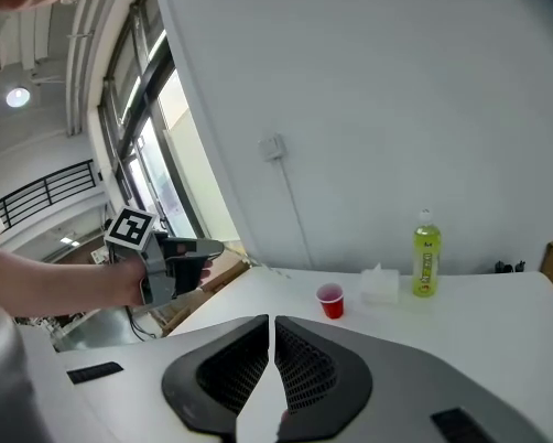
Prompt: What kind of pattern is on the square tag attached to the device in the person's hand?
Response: a black and white blocky marker

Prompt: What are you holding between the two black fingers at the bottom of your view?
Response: nothing

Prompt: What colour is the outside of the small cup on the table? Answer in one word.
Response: red

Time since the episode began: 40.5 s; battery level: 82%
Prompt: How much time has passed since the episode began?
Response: 40.5 s

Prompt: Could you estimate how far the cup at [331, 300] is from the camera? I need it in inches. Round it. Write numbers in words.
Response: fifteen inches

